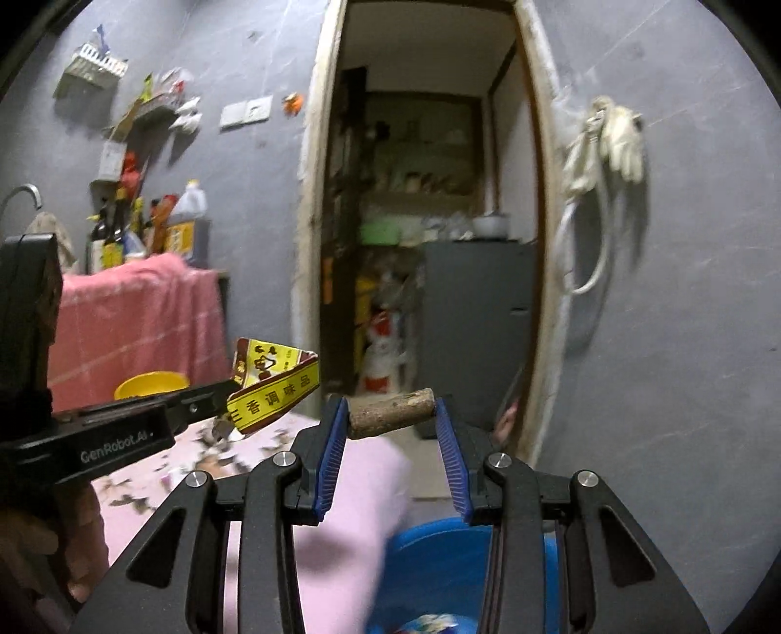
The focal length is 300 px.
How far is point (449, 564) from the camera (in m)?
0.349
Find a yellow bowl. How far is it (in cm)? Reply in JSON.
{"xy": [147, 384], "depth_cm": 40.8}
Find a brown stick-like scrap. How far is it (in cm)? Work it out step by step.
Position in the image: (405, 410)
Endpoints: (387, 399), (393, 430)
Size in pixels = √((393 - 387)² + (430 - 399)²) = 32 px
Physical size ≈ 1.3 cm
Depth = focal length × physical size / size in pixels = 300 × 1.3 / 32 = 12.2 cm
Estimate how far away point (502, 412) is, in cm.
118.7
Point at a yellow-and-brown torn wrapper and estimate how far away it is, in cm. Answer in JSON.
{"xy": [275, 375], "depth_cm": 15.4}
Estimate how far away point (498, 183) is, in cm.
166.7
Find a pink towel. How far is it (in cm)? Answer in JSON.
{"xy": [128, 320], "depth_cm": 39.3}
